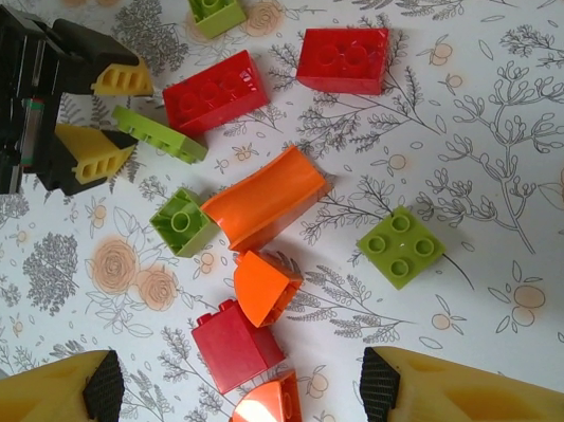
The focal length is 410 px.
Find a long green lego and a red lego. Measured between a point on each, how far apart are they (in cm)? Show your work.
Long green lego: at (162, 133), depth ≈ 26.3 cm
Red lego: at (215, 91), depth ≈ 26.5 cm
Difference across the image ≈ 4.3 cm
Depth difference = 26.5 − 26.3 = 0.2 cm
Distance = √(difference across the image² + depth difference²) = √(4.3² + 0.2²) = 4.3 cm
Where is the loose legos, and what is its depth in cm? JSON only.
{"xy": [266, 211], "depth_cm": 23.6}
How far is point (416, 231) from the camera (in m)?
0.208
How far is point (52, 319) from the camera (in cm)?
31.2
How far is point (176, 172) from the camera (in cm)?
29.2
